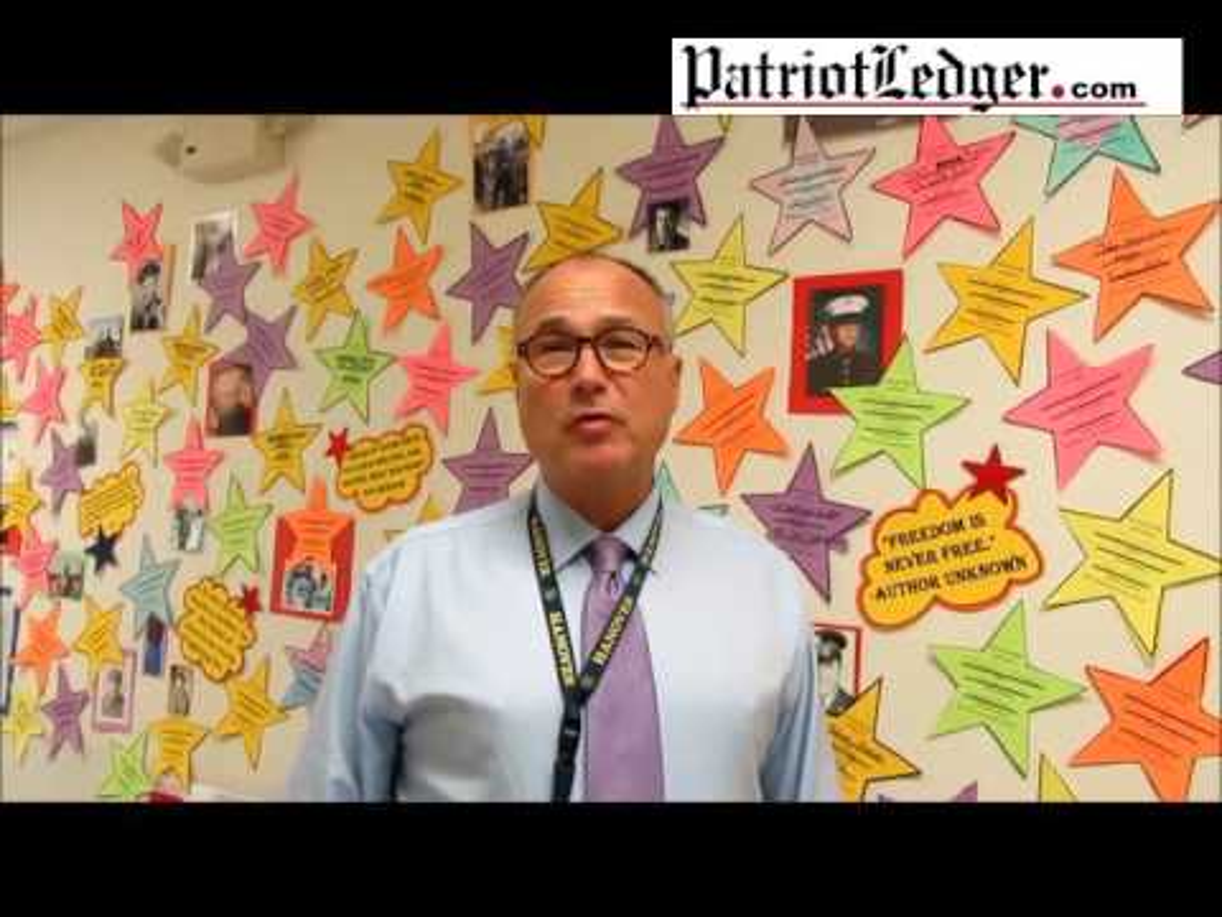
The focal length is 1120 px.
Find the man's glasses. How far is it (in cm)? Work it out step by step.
Pixel: (604, 347)
Edge pixels: (518, 355), (665, 345)
Apparent size = √((665 − 518)² + (355 − 345)²) = 147 px
True size ≈ 15.4 cm
Depth = focal length × true size ÷ apparent size = 1120 × 15.4 ÷ 147 = 117.3 cm
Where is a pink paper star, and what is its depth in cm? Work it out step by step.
Pixel: (1088, 408)
Edge pixels: (1004, 419), (1136, 385)
Apparent size = √((1136 − 1004)² + (419 − 385)²) = 136 px
True size ≈ 15.7 cm
Depth = focal length × true size ÷ apparent size = 1120 × 15.7 ÷ 136 = 129.3 cm
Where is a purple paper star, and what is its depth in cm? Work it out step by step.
Pixel: (808, 520)
Edge pixels: (790, 482), (831, 597)
Apparent size = √((831 − 790)² + (597 − 482)²) = 122 px
True size ≈ 15.3 cm
Depth = focal length × true size ÷ apparent size = 1120 × 15.3 ÷ 122 = 140.5 cm
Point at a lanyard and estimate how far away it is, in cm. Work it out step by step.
Pixel: (563, 643)
Edge pixels: (563, 801), (660, 500)
Apparent size = √((660 − 563)² + (801 − 500)²) = 316 px
True size ≈ 31.4 cm
Depth = focal length × true size ÷ apparent size = 1120 × 31.4 ÷ 316 = 111.3 cm
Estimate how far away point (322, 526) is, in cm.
175.1
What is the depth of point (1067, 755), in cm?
128.1
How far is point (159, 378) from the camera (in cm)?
196.0
